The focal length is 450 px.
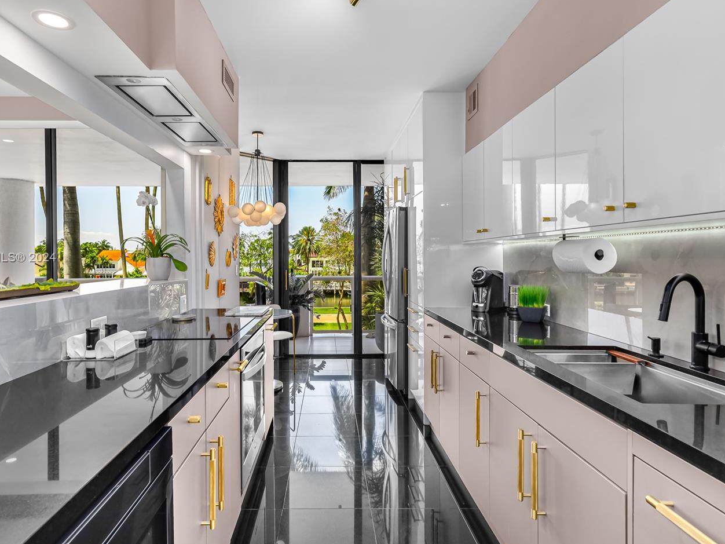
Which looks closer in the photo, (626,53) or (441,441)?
(626,53)

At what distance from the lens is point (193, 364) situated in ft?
5.32

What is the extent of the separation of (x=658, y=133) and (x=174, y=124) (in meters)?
2.32

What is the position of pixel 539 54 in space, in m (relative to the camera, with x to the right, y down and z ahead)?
(0.94, -1.17, 2.47)

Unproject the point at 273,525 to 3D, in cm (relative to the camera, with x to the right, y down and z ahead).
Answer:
(-45, 126, 227)

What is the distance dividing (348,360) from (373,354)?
1.24ft

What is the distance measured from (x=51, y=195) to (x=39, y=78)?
2371mm

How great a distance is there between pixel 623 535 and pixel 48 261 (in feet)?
13.1

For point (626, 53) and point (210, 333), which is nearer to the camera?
point (626, 53)

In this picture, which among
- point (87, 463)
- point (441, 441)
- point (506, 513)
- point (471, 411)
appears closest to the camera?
point (87, 463)

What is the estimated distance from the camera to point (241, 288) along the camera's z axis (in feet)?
20.0

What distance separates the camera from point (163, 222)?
11.1 feet

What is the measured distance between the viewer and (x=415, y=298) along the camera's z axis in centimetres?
414

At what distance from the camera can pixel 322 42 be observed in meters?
2.78

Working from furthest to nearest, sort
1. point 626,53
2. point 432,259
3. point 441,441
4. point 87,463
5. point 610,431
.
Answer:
point 432,259, point 441,441, point 626,53, point 610,431, point 87,463

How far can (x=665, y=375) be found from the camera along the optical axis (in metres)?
1.71

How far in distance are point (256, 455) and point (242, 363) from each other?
807mm

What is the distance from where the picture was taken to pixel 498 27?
8.92ft

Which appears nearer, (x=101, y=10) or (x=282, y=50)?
(x=101, y=10)

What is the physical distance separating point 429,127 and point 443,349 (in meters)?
1.80

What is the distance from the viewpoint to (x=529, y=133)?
2.43m

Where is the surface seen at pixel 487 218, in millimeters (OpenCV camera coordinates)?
(818, -356, 3058)

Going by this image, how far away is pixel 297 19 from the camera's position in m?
2.50
